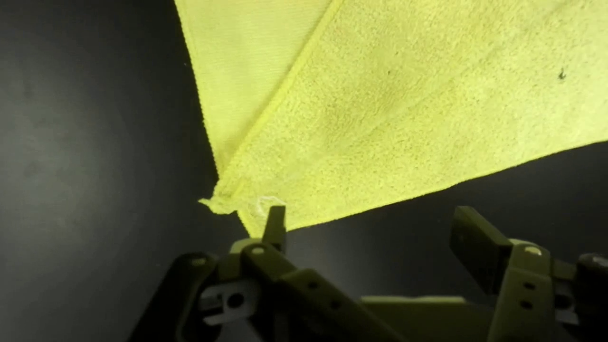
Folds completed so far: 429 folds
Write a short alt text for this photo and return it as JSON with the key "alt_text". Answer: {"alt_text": "A yellow cloth with a folded edge on a dark surface, with black gripper fingers in front of it"}
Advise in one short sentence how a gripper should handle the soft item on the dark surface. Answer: Pinch the cloth gently at a corner or edge and lift slowly so it doesn't bunch up.
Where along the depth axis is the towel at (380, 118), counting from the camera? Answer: about 22.6 centimetres
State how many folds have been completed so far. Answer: 429 folds
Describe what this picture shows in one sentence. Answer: A yellow cloth, partly folded over, lies on a dark surface near the open black fingers of a gripper.
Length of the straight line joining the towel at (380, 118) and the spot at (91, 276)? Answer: about 23.0 centimetres
